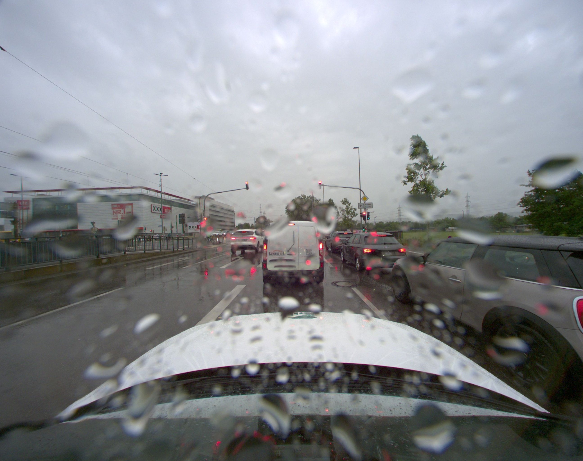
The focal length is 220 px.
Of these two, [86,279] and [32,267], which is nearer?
[32,267]

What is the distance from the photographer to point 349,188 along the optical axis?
23182mm

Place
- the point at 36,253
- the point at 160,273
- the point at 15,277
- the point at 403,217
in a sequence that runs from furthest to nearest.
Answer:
the point at 403,217
the point at 160,273
the point at 36,253
the point at 15,277

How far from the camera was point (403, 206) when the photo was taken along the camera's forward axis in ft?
71.8

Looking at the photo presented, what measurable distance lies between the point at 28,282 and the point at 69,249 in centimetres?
207

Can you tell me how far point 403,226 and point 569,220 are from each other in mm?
23646

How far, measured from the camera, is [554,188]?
31.4m

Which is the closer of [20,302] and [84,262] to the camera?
[20,302]

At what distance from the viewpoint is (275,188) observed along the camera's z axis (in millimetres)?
5926

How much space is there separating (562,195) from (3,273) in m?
47.0

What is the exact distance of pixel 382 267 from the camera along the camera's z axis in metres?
7.33

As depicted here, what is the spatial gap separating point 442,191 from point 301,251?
14618 mm

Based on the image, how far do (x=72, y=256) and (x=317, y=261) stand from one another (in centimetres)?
930

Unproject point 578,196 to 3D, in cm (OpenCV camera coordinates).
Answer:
(3924, -444, 3026)

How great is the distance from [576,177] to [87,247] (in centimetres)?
4589

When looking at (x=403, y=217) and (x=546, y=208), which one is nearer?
(x=403, y=217)

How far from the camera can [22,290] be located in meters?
6.07

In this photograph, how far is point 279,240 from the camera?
19.4 ft

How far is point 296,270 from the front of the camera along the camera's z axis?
19.1ft

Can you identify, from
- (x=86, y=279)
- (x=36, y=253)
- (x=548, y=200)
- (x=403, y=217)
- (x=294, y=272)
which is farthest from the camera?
(x=548, y=200)

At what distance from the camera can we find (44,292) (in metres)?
7.16

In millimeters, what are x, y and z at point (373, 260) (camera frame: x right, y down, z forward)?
(2580, 1024, 7206)

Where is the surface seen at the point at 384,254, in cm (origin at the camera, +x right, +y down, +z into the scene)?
(296, 83, 728)
